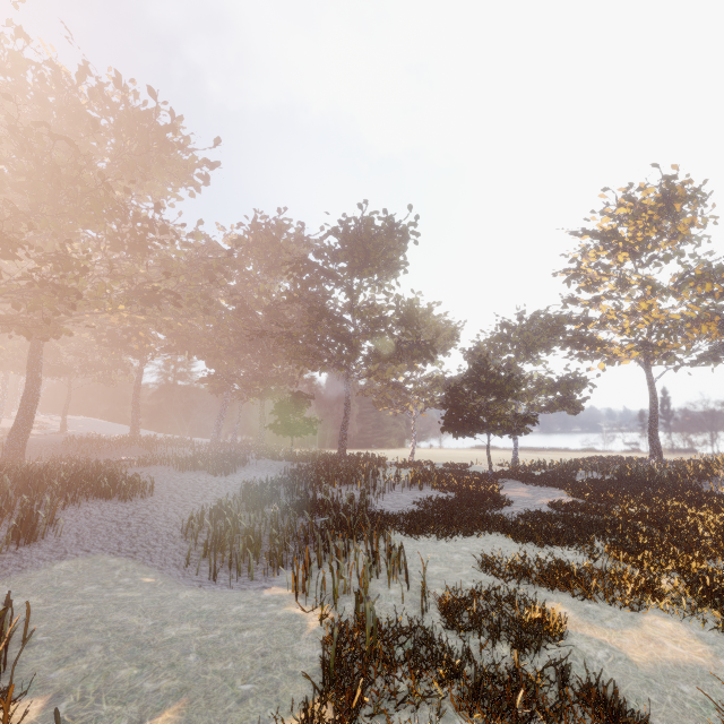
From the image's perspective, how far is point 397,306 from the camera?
35125mm

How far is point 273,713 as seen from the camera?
5609mm

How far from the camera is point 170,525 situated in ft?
55.5

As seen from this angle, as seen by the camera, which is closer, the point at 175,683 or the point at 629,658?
the point at 175,683

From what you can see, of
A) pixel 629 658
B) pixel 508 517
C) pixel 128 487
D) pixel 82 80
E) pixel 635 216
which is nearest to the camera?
pixel 629 658

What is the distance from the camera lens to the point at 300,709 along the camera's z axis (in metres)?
5.34

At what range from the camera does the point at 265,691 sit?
6055 mm

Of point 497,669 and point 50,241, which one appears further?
point 50,241

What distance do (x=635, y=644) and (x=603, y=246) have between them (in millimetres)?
45427

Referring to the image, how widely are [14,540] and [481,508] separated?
61.4 feet

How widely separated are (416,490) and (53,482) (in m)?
20.9

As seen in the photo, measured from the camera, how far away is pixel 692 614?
27.7 ft

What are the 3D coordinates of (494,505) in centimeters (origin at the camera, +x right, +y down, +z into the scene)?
(703, 757, 1916)

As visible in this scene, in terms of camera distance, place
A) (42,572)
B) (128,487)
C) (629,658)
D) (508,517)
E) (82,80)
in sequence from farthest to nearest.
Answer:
(82,80), (128,487), (508,517), (42,572), (629,658)

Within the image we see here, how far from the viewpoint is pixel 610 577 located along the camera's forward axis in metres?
10.3

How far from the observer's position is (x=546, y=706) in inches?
229

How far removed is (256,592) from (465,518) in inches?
368

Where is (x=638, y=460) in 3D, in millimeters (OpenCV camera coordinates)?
(32425, 11604, 42438)

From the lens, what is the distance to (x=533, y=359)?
4428 centimetres

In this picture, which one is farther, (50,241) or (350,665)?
(50,241)

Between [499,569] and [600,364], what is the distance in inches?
1654

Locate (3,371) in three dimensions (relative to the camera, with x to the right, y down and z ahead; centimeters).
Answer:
(-4735, 127, 4788)

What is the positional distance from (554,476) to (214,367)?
47.2 meters
